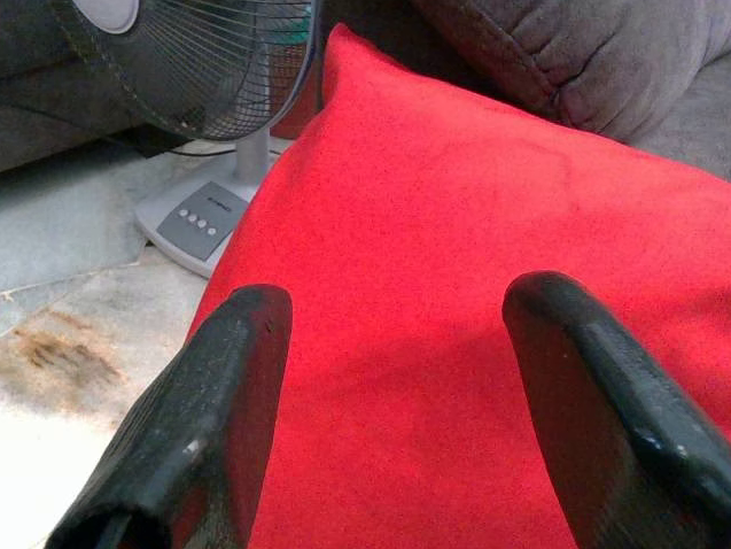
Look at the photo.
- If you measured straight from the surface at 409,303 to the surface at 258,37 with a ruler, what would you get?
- 324 mm
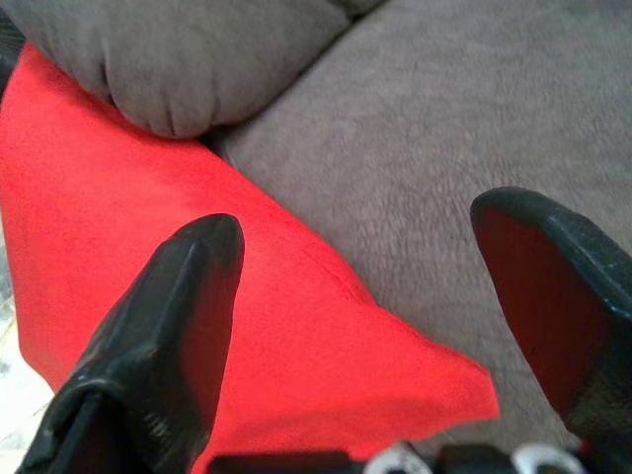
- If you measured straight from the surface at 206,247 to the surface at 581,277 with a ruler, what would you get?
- 65 mm
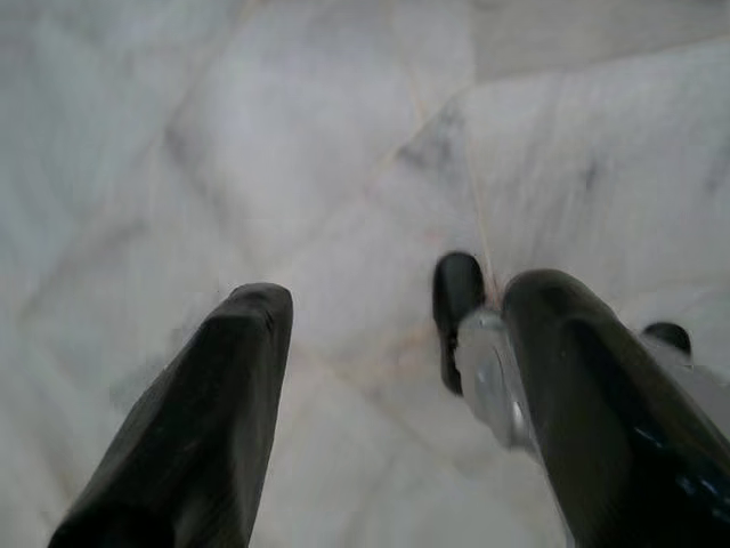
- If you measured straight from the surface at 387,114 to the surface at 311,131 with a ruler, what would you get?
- 106 mm
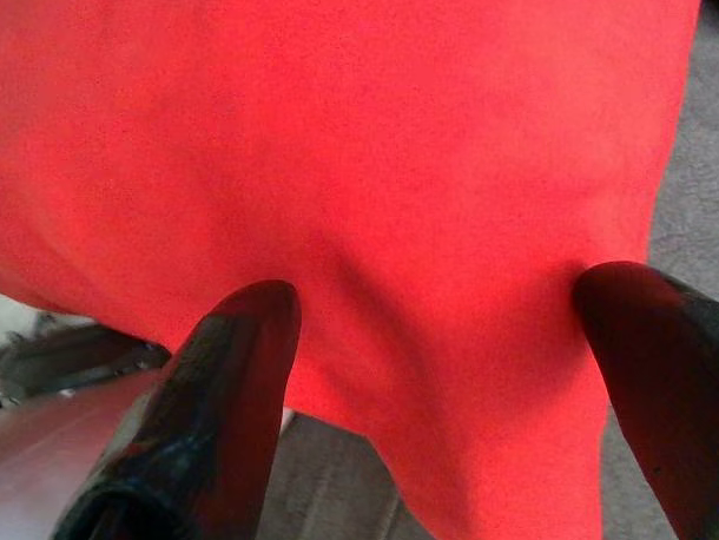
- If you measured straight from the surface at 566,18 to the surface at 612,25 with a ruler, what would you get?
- 17 mm
